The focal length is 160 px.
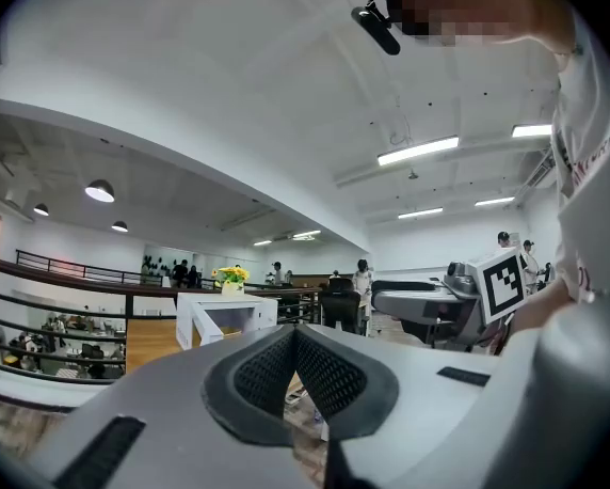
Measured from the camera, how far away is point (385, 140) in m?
2.574

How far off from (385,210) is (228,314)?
205.60 inches

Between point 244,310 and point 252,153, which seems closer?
point 244,310

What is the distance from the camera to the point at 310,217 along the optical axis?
2.615 m

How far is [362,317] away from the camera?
1.940m

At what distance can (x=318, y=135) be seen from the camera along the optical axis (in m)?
2.616

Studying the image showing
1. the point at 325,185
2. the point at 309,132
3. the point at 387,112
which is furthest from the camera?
the point at 325,185

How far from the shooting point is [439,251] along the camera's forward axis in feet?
14.528

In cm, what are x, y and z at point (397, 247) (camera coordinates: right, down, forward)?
(321.1, 9.0, 521.4)

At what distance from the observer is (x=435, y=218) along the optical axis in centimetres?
463.2

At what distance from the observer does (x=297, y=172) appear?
2490 mm

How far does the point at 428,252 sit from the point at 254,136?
5.746 m

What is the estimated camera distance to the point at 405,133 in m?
2.349

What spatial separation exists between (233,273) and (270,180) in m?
1.515

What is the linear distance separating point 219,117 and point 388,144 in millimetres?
2924

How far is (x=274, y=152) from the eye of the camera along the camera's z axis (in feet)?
6.890

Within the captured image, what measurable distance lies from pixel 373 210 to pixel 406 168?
83.36 inches

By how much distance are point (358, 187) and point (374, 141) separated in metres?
1.406

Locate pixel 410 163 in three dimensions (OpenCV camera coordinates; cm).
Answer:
(215.1, -163.6, 278.3)

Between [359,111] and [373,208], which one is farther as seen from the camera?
[373,208]

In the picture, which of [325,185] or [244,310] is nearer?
[244,310]

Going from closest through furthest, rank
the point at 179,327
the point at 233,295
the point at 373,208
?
1. the point at 179,327
2. the point at 233,295
3. the point at 373,208

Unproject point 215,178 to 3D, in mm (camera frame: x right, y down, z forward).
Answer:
(-931, -697, 1487)
